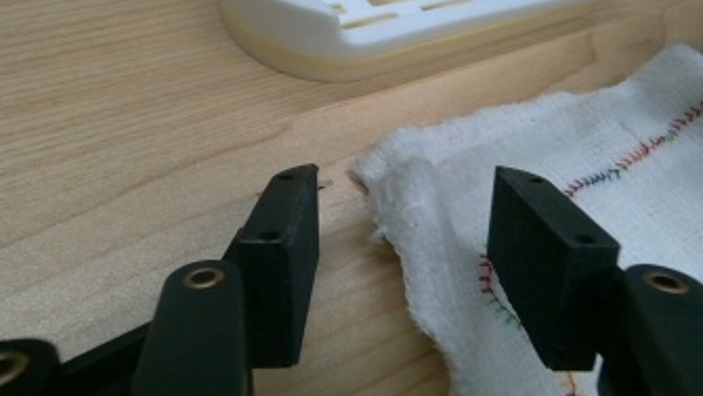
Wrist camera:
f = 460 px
Depth comparison between the point at [135, 210] and the raised cloth at [651, 168]: which is farther?
raised cloth at [651, 168]
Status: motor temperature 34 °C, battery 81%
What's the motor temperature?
The motor temperature is 34 °C.
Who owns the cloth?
Can't tell from the photo.
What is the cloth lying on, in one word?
Table
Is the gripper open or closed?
The gripper is open.
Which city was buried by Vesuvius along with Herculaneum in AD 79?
Pompeii was buried along with Herculaneum.
